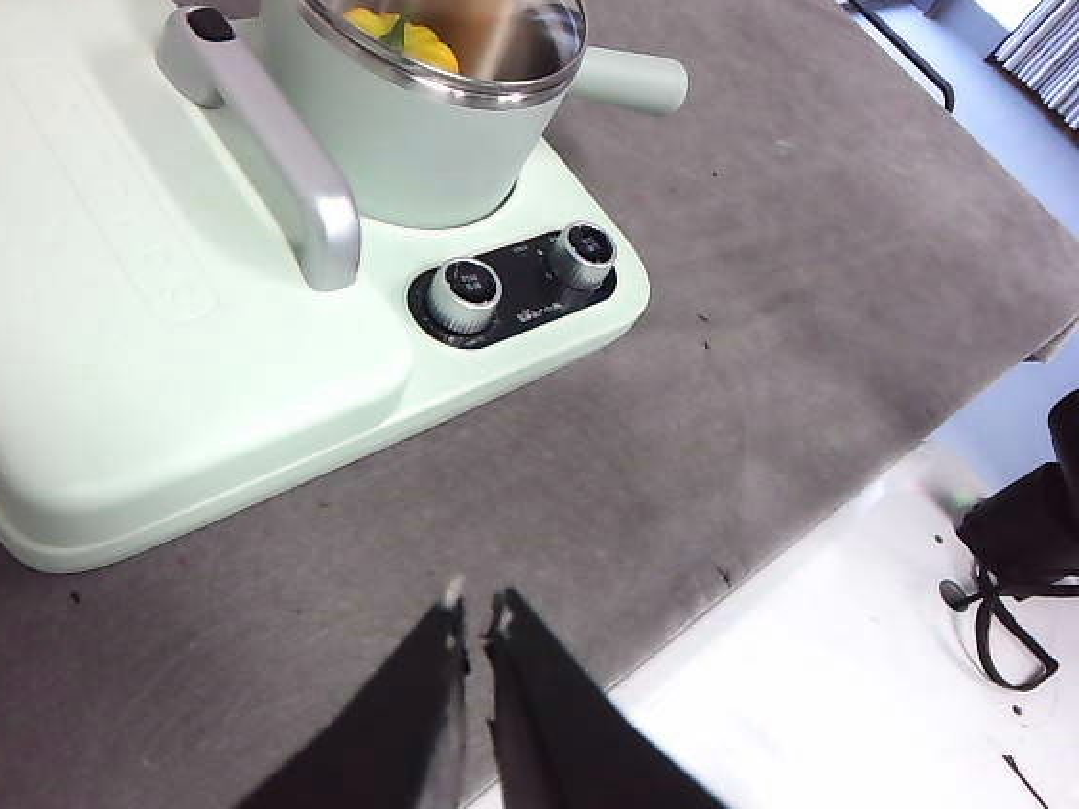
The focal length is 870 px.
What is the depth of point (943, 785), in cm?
44.6
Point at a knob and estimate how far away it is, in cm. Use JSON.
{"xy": [462, 294], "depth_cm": 40.9}
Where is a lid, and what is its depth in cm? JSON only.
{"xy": [468, 25], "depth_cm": 44.9}
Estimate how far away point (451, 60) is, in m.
0.447
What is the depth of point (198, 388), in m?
0.320
